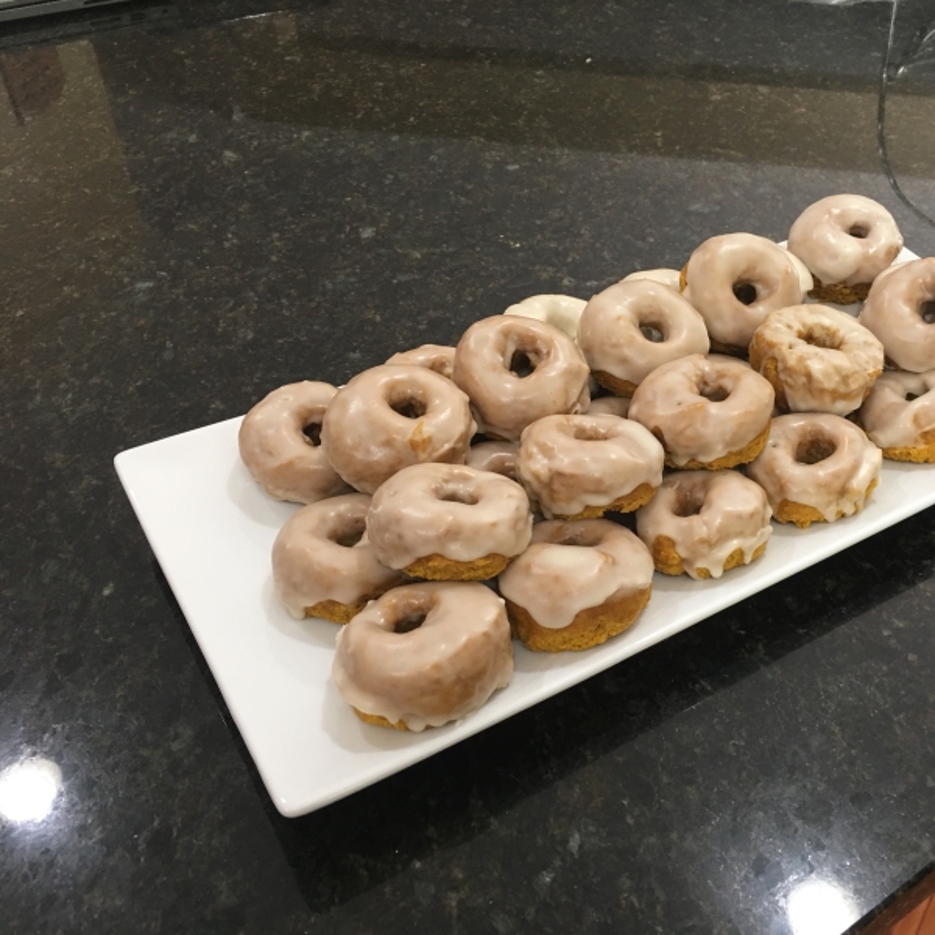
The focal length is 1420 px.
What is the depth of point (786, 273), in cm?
54.2
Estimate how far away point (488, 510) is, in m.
0.449
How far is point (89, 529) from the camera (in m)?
0.551
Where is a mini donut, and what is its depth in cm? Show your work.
Location: (424, 655)
Opposite edges: (337, 686), (508, 625)
Apparent span = √((508 − 337)² + (686 − 625)²) = 182 px
Physical span ≈ 5.6 cm
Depth = focal length × physical span ÷ apparent span = 1420 × 5.6 ÷ 182 = 43.7 cm
